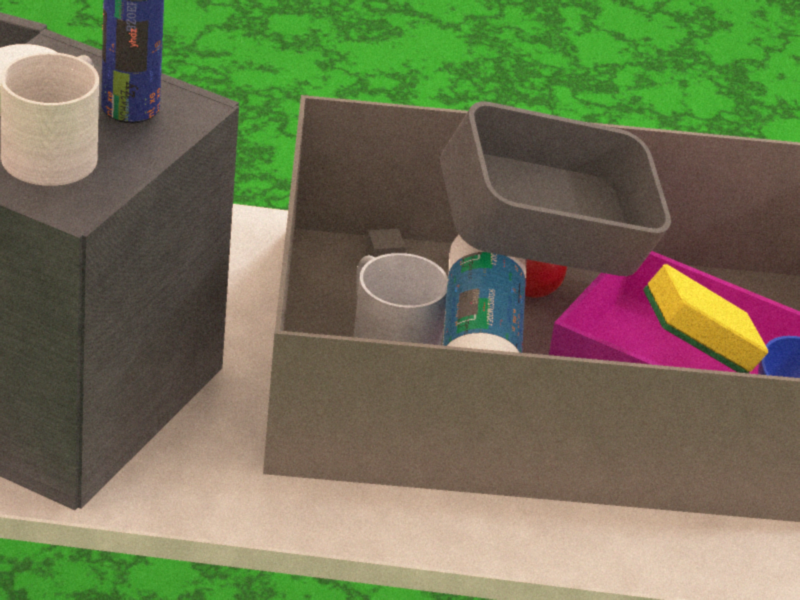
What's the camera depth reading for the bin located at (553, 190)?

That's 241 centimeters.

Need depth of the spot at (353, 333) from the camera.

244 centimeters from the camera.

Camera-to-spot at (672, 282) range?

It's roughly 225 centimeters from the lens.

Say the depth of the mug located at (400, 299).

Looks like 242 centimeters.

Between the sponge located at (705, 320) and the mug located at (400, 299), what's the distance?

34 centimeters

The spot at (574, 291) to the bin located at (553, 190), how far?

About 16 centimeters.

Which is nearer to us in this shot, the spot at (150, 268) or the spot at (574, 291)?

The nearer one is the spot at (150, 268).

